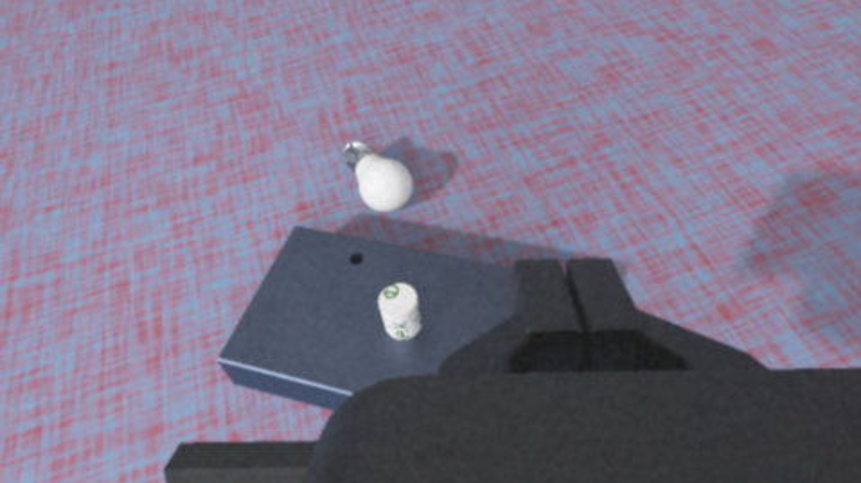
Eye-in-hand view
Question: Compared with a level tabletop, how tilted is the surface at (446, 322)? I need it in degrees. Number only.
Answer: 0

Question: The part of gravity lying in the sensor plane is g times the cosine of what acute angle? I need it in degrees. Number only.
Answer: 52

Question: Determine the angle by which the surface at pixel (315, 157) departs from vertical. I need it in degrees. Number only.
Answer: 90

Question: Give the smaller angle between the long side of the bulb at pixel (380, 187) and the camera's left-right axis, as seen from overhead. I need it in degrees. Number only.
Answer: 55

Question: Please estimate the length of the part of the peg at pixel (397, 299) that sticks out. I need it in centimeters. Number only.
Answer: 1.4

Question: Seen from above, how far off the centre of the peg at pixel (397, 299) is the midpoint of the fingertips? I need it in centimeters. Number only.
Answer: 5.6

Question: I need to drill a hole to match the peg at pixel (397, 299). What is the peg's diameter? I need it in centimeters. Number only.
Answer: 1.2

